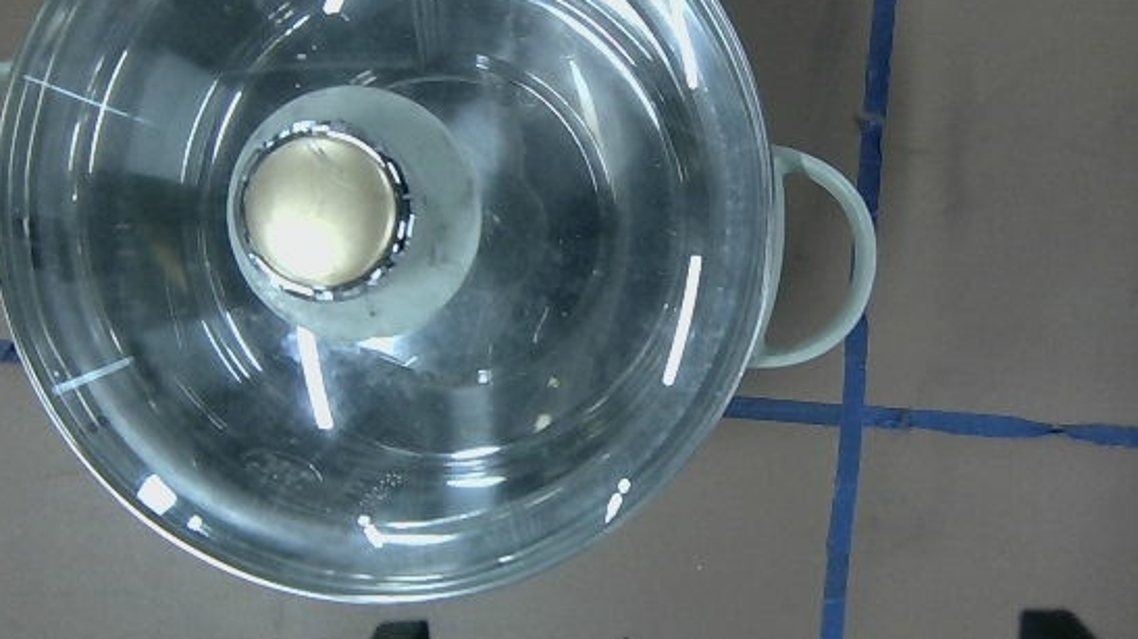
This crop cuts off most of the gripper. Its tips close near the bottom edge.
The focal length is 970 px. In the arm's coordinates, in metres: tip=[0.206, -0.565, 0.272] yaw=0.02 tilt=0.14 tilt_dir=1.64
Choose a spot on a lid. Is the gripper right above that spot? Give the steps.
Lid: at (385, 171)
Going straight down, the gripper lands at: (682, 432)
Gap right in the picture ≈ -0.075 m
Gap up in the picture ≈ 0.090 m
Picture right, in the arm's axes = (cos(yaw), sin(yaw)) = (cos(0.02), sin(0.02)) = (1.000, 0.020)
Picture up, in the arm's axes = (-sin(yaw), cos(yaw)) = (-0.020, 1.000)
Move = gap right × picture right + gap up × picture up = -0.075 × (1.000, 0.020) + 0.090 × (-0.020, 1.000) = (-0.077, 0.088) m
Goal = tip + move = (0.206, -0.565) + (-0.077, 0.088) = (0.129, -0.477) m
Length of the move = √((-0.077)² + 0.088²) = 0.117 m
Lined up (within 0.02 m)? 0.117 ≥ 0.02, so no
